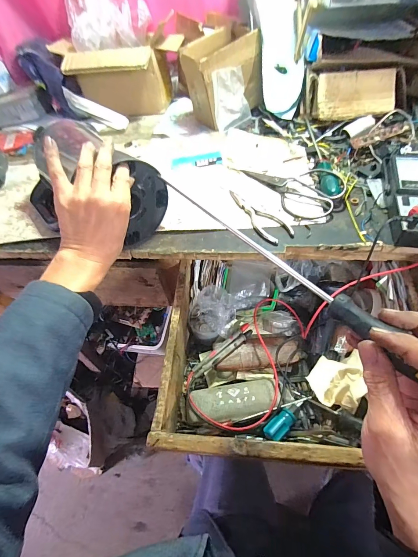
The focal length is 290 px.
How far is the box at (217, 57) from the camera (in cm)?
64.7
